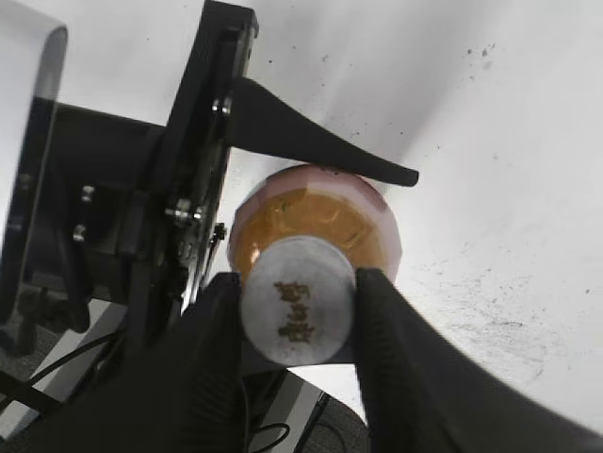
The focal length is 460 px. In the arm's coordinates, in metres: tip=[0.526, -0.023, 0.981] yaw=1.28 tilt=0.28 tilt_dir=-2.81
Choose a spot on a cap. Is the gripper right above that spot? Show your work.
Cap: pixel (297, 300)
Going straight down, the gripper lands at: (299, 306)
Gap right in the image ≈ 0.001 m
Gap up in the image ≈ 0.006 m
Image right, in the arm's axes = (cos(yaw), sin(yaw)) = (cos(1.28), sin(1.28)) = (0.287, 0.958)
Image up, in the arm's axes = (-sin(yaw), cos(yaw)) = (-0.958, 0.287)
Move = gap right · image right + gap up · image up = 0.001 · (0.287, 0.958) + 0.006 · (-0.958, 0.287) = (-0.005, 0.003) m
Target = tip + move = (0.526, -0.023) + (-0.005, 0.003) = (0.521, -0.020) m
Length of the move = √((-0.005)² + 0.003²) = 0.006 m
Lined up (within 0.02 m)? 0.006 < 0.02, so yes
